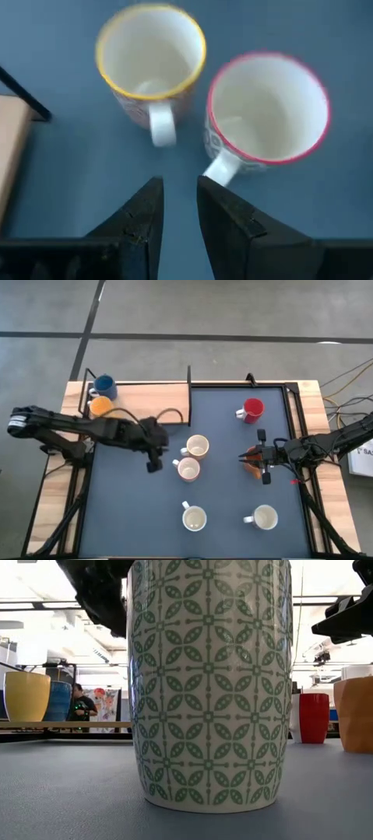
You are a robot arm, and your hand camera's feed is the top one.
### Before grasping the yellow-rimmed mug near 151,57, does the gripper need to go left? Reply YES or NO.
YES

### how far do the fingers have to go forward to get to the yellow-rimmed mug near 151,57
14.3 cm

